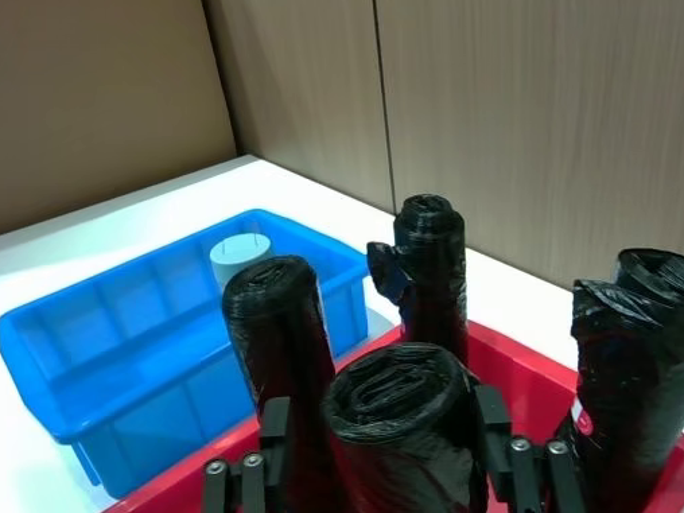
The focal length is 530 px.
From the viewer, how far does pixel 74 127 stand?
0.785 metres

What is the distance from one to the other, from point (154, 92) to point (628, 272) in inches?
31.10

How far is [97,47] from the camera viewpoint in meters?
0.764

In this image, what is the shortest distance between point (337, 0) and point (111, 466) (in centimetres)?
49.6

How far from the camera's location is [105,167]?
2.716 feet

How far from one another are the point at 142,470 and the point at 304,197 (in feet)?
1.480

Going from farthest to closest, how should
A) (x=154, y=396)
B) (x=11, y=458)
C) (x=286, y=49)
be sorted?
(x=286, y=49) > (x=11, y=458) > (x=154, y=396)

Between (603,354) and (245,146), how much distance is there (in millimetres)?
807

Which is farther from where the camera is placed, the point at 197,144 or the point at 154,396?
the point at 197,144

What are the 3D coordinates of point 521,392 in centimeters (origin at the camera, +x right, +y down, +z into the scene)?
(10.6, 8.0, 30.8)

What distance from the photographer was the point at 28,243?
0.731 m

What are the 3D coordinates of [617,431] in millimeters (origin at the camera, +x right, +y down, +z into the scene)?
(114, 73, 214)

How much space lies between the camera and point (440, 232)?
0.269m

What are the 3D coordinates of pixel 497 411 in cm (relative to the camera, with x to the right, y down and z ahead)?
(4.4, 4.3, 14.7)

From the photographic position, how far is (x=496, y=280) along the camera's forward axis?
0.501 meters

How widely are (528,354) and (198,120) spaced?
73.0cm

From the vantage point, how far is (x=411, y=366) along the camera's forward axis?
15.8cm

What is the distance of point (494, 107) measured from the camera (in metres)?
0.458

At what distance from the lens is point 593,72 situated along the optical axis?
1.219 ft

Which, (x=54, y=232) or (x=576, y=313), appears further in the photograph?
(x=54, y=232)

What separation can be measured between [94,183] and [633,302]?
809 millimetres

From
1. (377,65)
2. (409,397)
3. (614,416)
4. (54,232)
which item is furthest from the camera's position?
(54,232)

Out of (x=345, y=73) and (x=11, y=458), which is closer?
(x=11, y=458)
